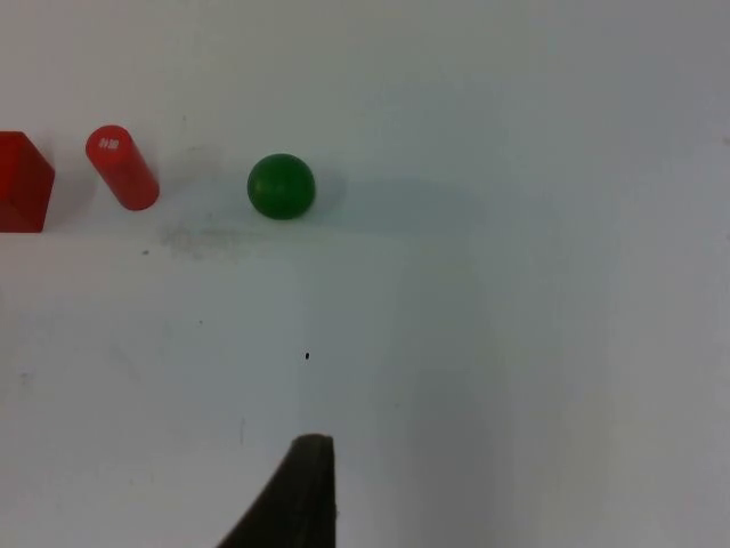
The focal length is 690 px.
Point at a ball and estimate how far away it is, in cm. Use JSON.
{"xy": [280, 186], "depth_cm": 44.4}
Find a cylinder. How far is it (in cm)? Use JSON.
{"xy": [123, 170], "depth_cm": 43.6}
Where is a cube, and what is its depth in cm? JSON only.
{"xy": [19, 182], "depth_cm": 44.1}
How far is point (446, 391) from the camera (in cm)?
42.9
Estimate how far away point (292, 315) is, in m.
0.449
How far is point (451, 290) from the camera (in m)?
0.456
